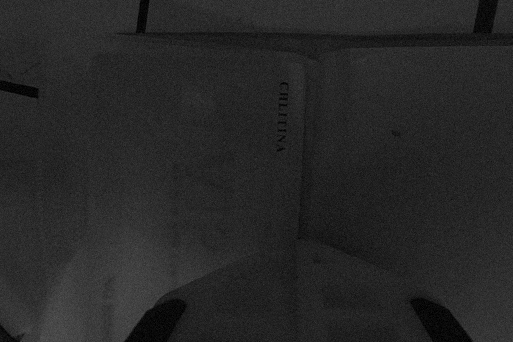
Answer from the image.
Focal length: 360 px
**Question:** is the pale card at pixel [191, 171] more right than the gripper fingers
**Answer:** no

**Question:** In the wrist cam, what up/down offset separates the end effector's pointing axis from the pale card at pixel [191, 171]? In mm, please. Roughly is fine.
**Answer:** 21 millimetres up

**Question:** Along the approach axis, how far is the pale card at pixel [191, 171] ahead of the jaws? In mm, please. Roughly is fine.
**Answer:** 10 millimetres

